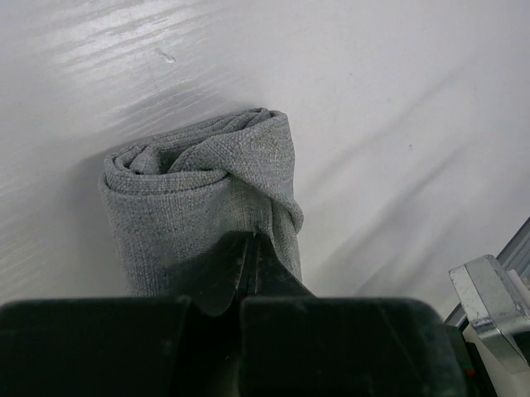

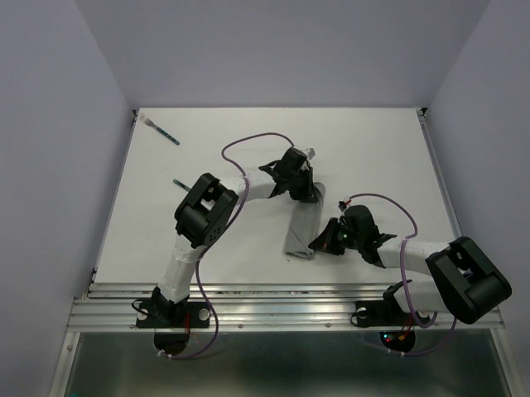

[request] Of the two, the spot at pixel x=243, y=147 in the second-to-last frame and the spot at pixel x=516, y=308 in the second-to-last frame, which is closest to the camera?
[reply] the spot at pixel x=243, y=147 in the second-to-last frame
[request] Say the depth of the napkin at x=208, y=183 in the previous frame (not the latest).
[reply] ~106 millimetres
